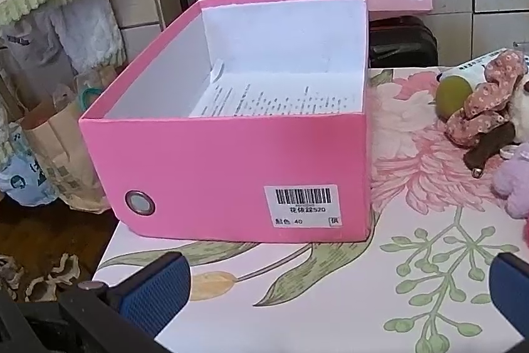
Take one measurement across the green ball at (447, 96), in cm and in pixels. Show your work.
Physical size ≈ 4.7 cm
Endpoints: (437, 115), (460, 76)
Size in pixels = sqrt((460 - 437)^2 + (115 - 76)^2) = 45 px
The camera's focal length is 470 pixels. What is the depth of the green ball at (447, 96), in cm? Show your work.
Depth = focal length * physical size / size in pixels = 470 * 4.7 / 45 = 49.1 cm
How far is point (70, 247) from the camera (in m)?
1.26
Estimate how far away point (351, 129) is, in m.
0.28
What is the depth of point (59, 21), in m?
1.10
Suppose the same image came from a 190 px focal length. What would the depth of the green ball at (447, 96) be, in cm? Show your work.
Depth = focal length * physical size / size in pixels = 190 * 4.7 / 45 = 19.8 cm
